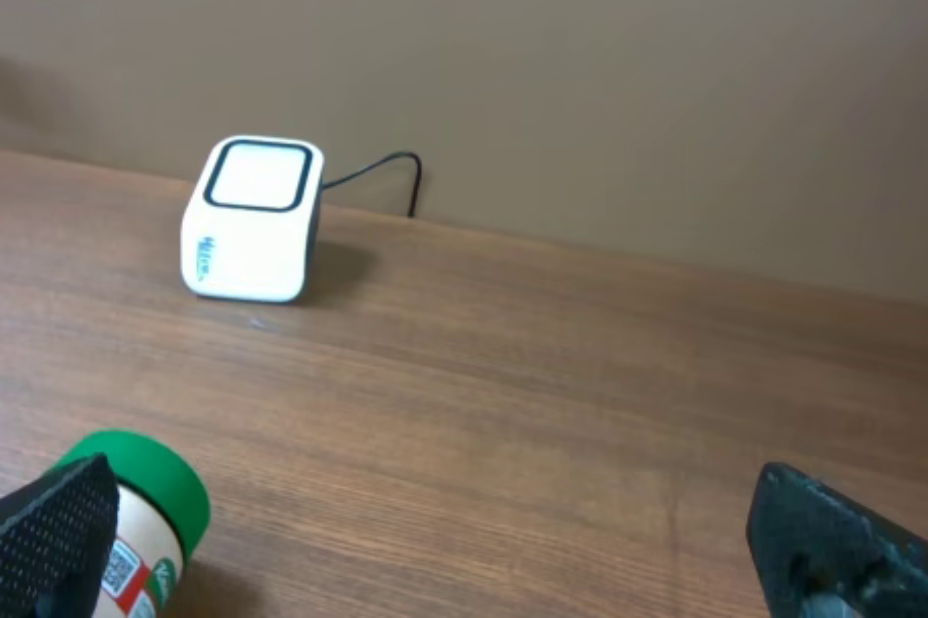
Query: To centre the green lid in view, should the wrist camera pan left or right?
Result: left
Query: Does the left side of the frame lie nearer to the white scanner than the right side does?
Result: yes
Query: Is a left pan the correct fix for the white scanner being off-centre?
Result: yes
